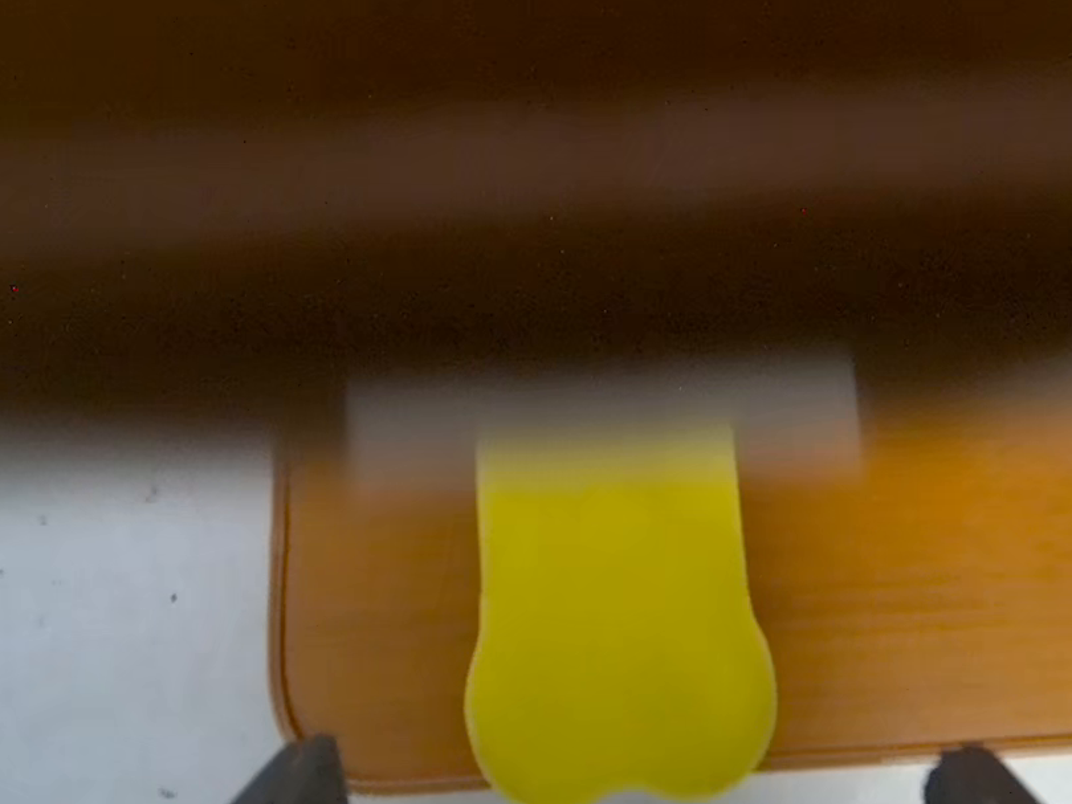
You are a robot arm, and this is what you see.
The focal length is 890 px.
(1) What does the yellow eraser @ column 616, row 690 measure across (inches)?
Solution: roughly 1.4 inches
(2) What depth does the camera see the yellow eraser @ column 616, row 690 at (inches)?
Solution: roughly 4.5 inches
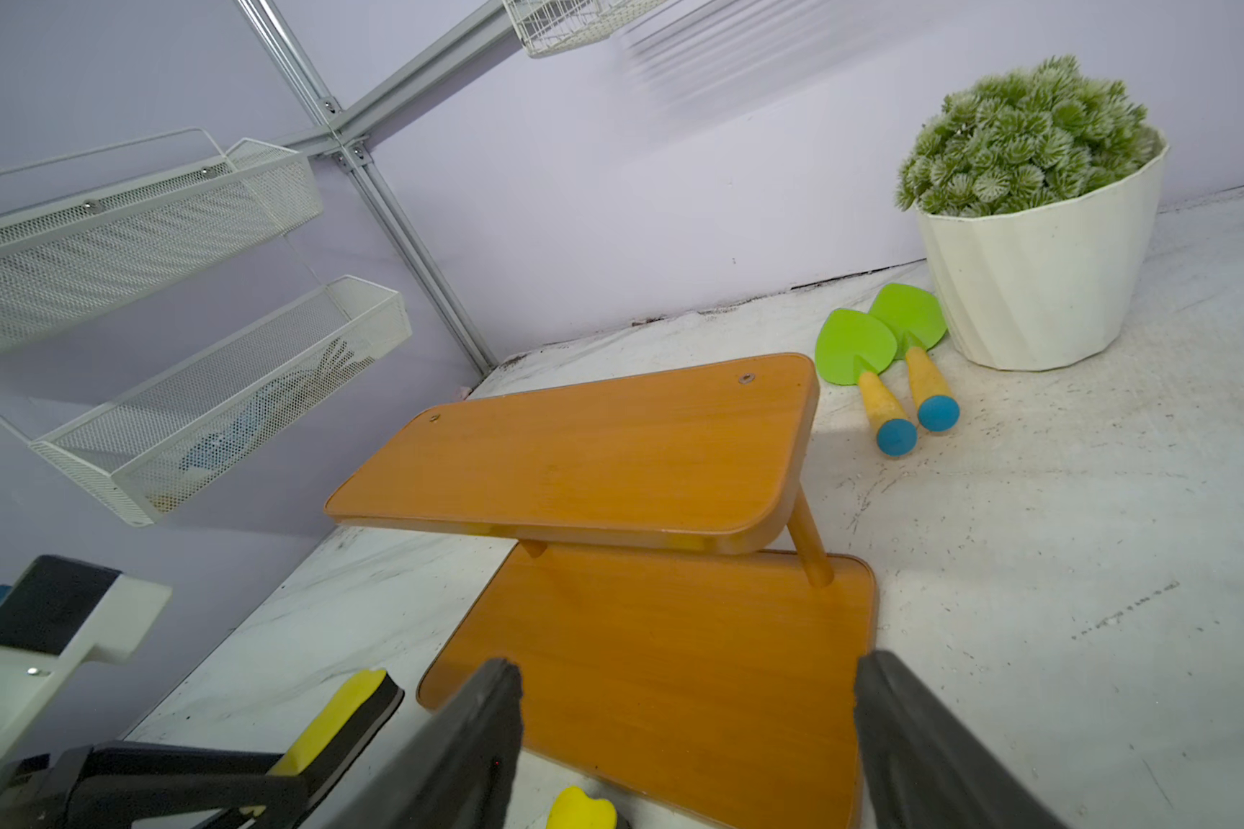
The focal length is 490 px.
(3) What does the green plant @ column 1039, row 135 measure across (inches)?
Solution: roughly 3.4 inches
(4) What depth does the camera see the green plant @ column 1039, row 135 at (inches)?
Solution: roughly 11.3 inches
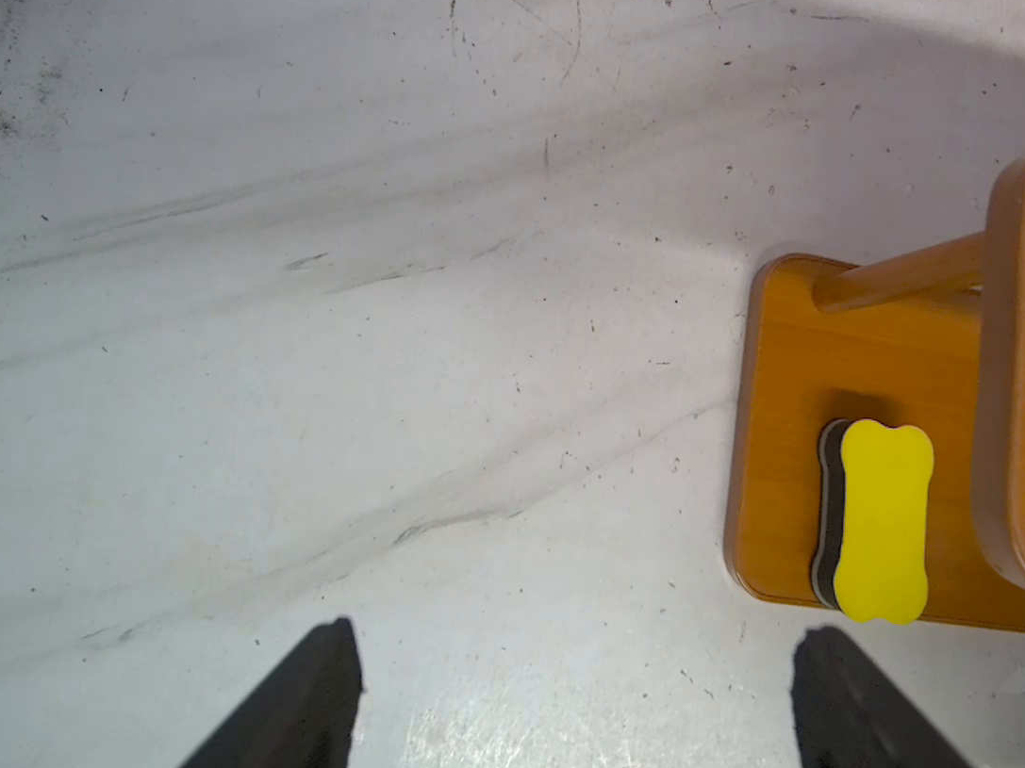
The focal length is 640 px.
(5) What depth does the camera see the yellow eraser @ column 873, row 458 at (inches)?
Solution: roughly 9.9 inches
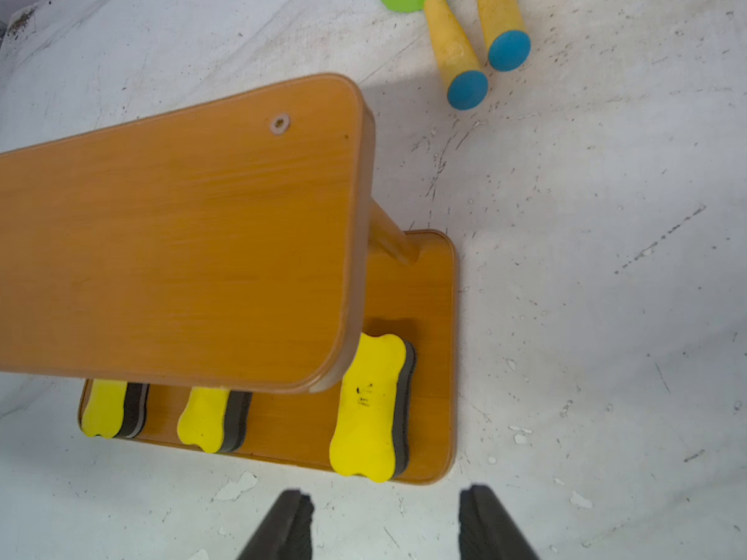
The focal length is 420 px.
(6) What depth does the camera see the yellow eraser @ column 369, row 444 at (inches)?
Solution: roughly 8.6 inches
